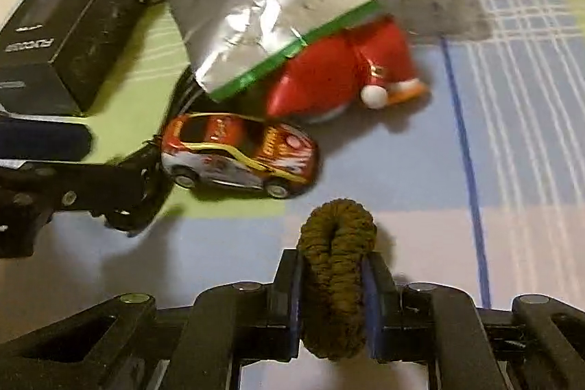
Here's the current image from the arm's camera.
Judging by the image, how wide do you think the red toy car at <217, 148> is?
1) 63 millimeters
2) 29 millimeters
2
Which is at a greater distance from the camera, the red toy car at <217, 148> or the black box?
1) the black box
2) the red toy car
1
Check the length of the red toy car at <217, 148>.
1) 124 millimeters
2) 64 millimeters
2
